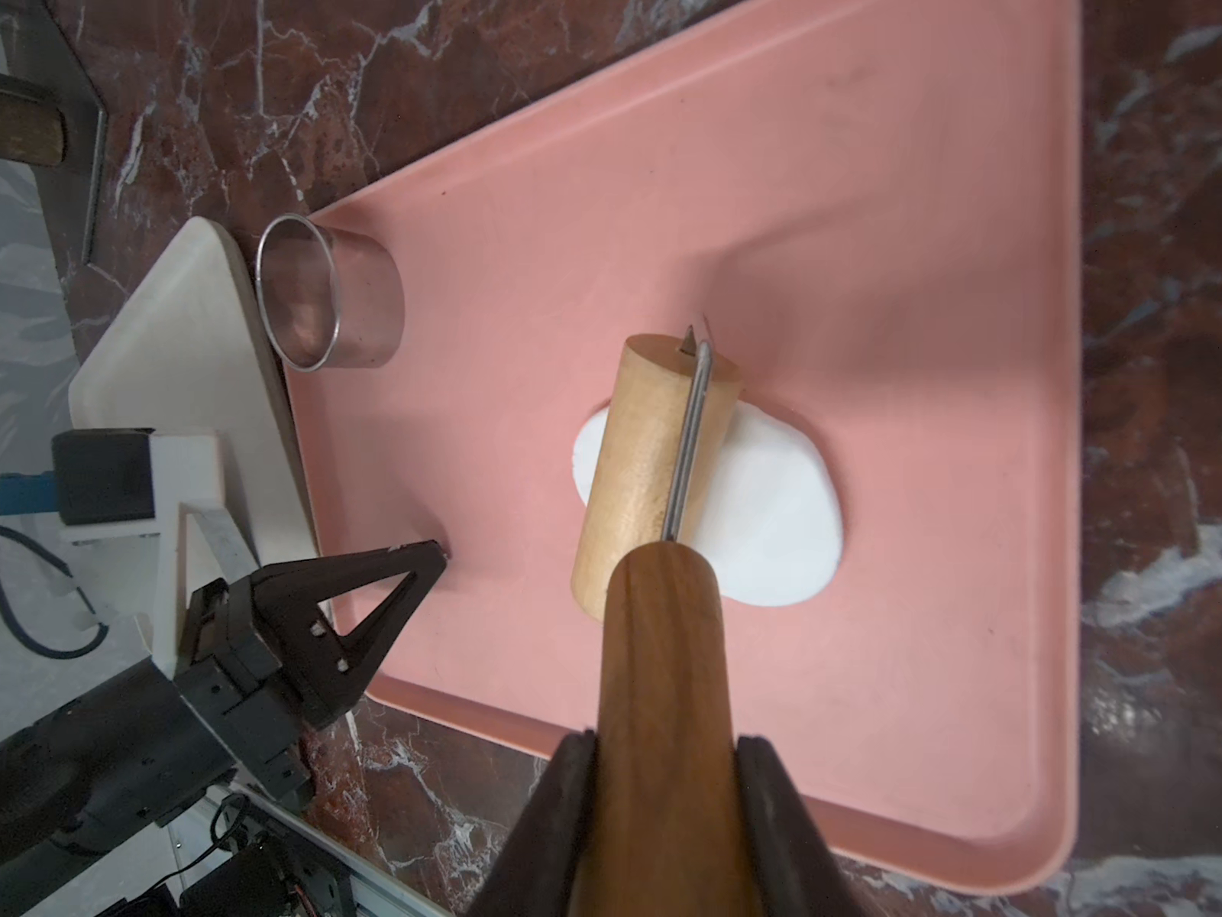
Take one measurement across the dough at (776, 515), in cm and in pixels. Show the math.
Actual size ≈ 6.4 cm
Edge pixels: (750, 604), (801, 433)
Size in pixels = √((801 − 750)² + (604 − 433)²) = 178 px
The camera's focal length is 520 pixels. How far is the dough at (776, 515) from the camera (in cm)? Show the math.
Depth = focal length × actual size ÷ size in pixels = 520 × 6.4 ÷ 178 = 18.7 cm
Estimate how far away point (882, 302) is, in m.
0.16
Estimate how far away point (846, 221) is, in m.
0.16
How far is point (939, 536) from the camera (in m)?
0.17
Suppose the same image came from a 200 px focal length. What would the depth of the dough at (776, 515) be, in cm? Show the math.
Depth = focal length × actual size ÷ size in pixels = 200 × 6.4 ÷ 178 = 7.2 cm
